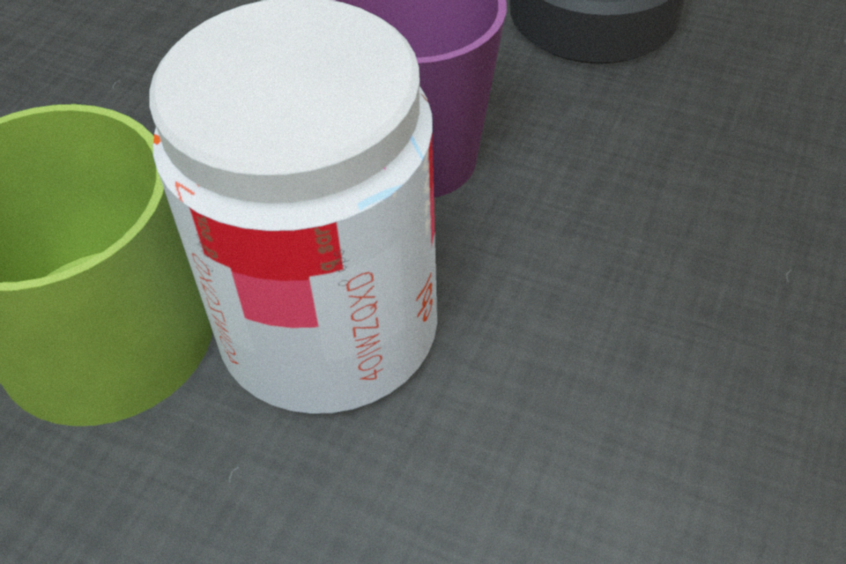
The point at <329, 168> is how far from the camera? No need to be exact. Close to 252 millimetres.
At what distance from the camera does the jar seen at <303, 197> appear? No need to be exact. That's 257 millimetres.
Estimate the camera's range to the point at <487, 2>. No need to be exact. I'd say 374 millimetres.
